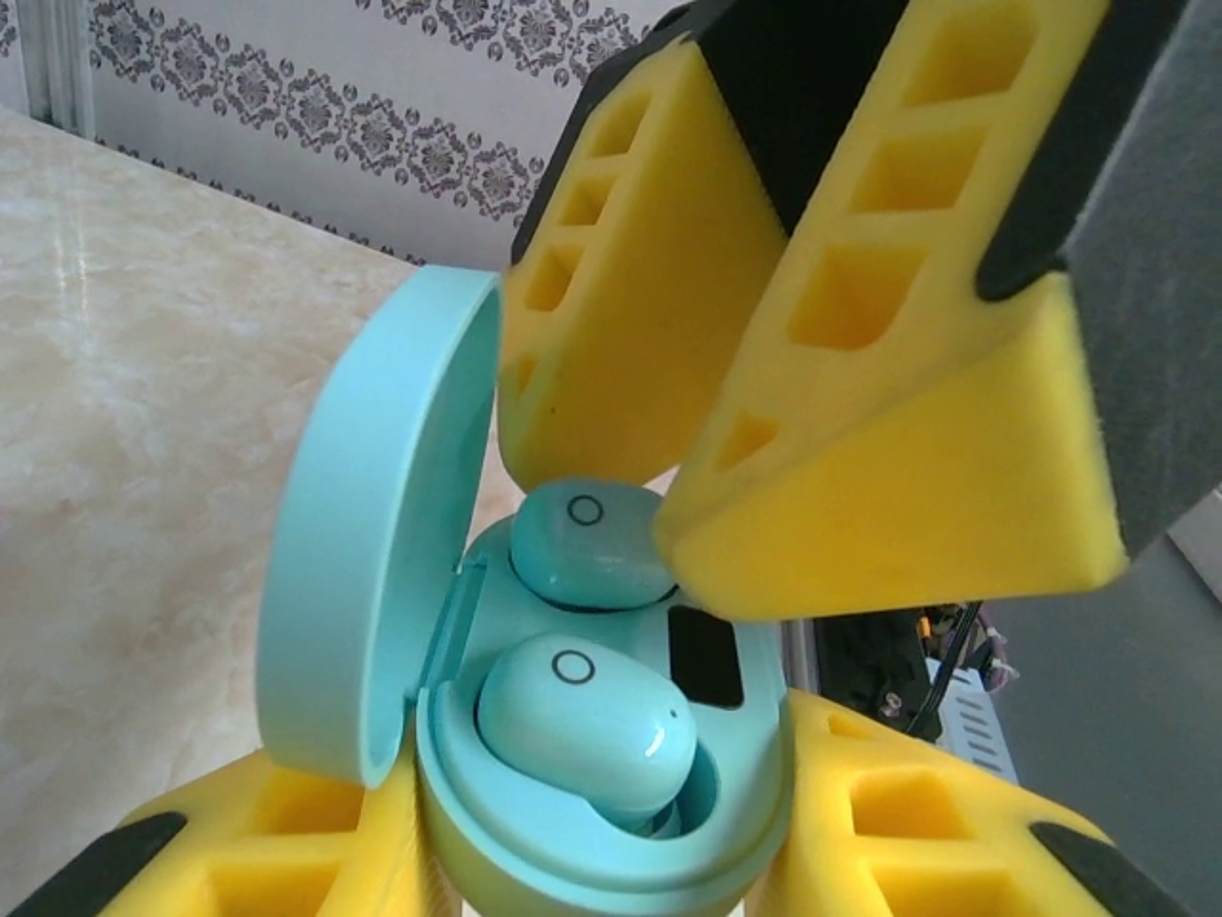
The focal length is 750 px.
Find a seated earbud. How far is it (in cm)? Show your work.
Position in the image: (583, 730)
Edges: (491, 670), (688, 775)
Apparent size = √((688 - 491)² + (775 - 670)²) = 223 px
True size ≈ 2.1 cm
Distance from the camera = focal length × true size / apparent size = 750 × 2.1 / 223 = 7.1 cm
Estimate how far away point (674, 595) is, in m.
0.09
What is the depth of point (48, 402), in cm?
40.4
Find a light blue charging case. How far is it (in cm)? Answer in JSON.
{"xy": [363, 574], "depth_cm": 5.5}
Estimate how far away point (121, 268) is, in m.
0.52
